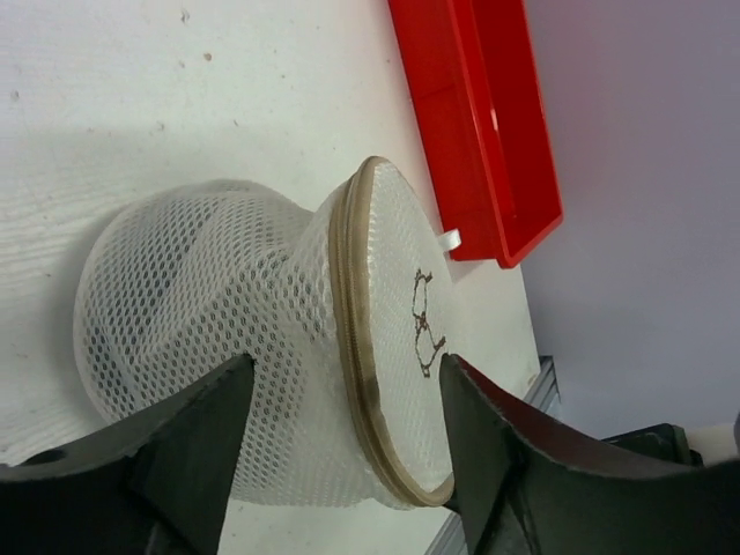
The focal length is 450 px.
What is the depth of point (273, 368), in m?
0.170
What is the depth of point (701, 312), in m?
0.696
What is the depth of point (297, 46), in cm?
38.5
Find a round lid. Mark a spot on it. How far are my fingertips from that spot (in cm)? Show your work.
Where the fingertips would meet: at (352, 355), depth ≈ 14.8 cm
Round lid: at (391, 282), depth ≈ 17.7 cm
Ahead = object depth − fingertip depth = 17.7 − 14.8 = 2.9 cm
Right of the fingertips ≈ 1.4 cm
Down from the fingertips ≈ -2.4 cm
Straight-line distance = √(ahead² + right² + down²) = √(2.9² + 1.4² + (-2.4)²) = 4.0 cm
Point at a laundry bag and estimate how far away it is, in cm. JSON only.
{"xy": [212, 272], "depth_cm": 18.4}
